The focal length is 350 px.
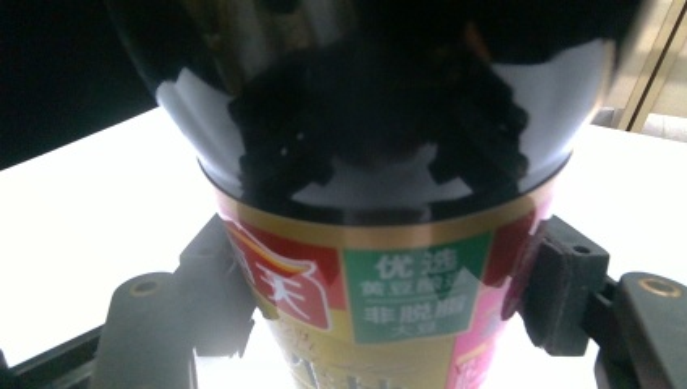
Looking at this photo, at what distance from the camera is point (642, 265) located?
0.182m

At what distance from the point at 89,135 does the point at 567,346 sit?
1.468ft

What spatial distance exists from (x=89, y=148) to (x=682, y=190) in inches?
19.21

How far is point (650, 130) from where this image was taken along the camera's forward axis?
1.163m

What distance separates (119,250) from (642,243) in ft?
1.031

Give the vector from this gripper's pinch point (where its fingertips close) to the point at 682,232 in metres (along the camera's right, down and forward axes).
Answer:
(0.182, 0.015, 0.084)

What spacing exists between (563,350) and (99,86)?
0.486 metres

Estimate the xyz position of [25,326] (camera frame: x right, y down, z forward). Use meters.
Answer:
(-0.171, 0.071, 0.189)

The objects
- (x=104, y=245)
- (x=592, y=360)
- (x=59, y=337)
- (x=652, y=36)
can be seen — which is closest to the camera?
(x=592, y=360)

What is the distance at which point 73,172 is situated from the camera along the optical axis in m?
0.315

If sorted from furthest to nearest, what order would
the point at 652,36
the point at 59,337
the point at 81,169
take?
1. the point at 652,36
2. the point at 81,169
3. the point at 59,337

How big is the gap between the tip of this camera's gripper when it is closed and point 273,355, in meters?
0.095

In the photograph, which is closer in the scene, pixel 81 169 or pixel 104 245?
pixel 104 245

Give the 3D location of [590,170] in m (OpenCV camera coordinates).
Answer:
(0.174, -0.016, 0.245)

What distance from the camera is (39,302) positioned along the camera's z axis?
201 mm

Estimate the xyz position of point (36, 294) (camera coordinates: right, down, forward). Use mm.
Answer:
(-181, 59, 207)

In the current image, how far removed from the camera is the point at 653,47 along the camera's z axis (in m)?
1.035

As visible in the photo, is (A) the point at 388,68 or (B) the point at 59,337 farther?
(B) the point at 59,337

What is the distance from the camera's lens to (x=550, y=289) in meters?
0.071

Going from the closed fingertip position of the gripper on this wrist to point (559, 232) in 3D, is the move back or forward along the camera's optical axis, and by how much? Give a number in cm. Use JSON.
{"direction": "back", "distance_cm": 3.8}

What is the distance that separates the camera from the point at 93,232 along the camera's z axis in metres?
0.246

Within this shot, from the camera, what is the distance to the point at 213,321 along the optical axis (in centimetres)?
6.9

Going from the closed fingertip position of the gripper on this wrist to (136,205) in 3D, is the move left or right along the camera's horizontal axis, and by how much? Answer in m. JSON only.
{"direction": "left", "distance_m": 0.166}

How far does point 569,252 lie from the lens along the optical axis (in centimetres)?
6.7

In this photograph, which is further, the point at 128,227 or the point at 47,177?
the point at 47,177

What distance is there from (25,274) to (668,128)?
1575 millimetres

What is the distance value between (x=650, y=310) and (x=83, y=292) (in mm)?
252
